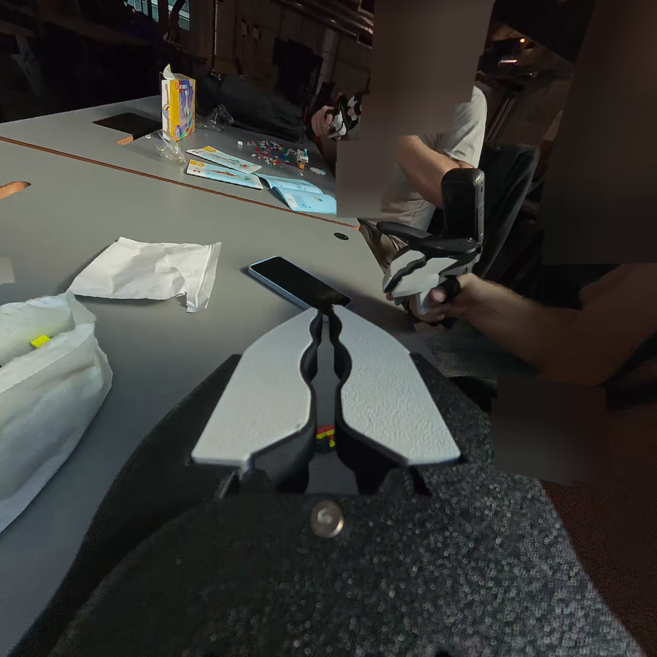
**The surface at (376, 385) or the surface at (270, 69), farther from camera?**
the surface at (270, 69)

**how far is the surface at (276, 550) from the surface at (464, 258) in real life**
13.6 inches

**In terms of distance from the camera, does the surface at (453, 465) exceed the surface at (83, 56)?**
nope

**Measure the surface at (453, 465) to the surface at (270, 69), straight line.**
172.9 inches

